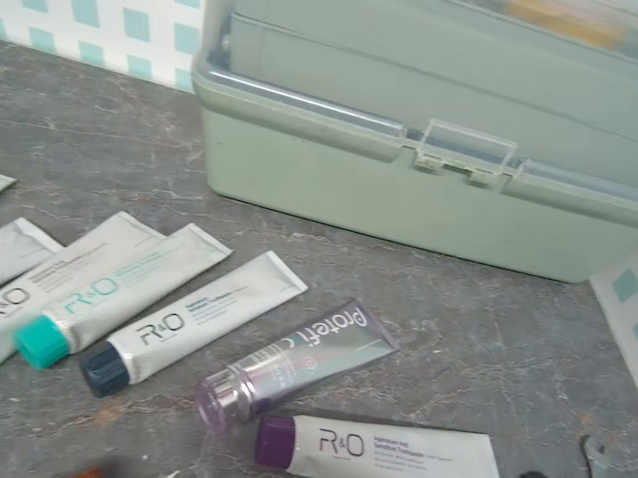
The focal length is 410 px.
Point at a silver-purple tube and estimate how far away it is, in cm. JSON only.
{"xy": [340, 341], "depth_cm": 30.7}
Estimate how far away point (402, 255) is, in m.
0.408
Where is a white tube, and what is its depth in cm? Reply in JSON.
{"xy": [428, 464], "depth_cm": 26.3}
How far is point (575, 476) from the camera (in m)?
0.310
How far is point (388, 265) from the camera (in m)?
0.395
